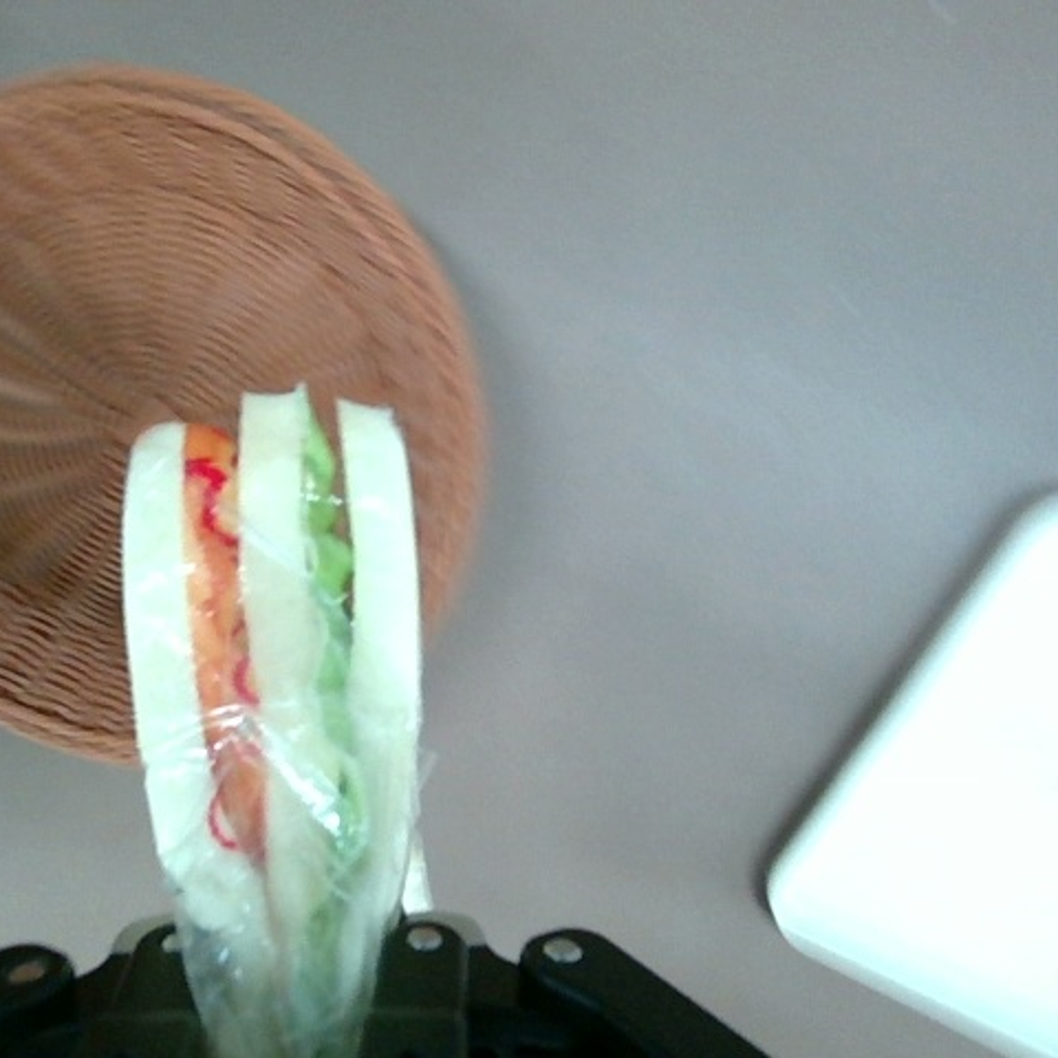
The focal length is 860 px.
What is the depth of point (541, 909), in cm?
45.7
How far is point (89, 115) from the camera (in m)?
0.351
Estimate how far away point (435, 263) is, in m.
0.388
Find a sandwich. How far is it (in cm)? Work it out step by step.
Location: (276, 728)
Endpoints: (135, 728), (419, 718)
Apparent size = √((419 − 135)² + (728 − 718)²) = 284 px
True size ≈ 3.8 cm
Distance = focal length × true size ÷ apparent size = 860 × 3.8 ÷ 284 = 11.5 cm
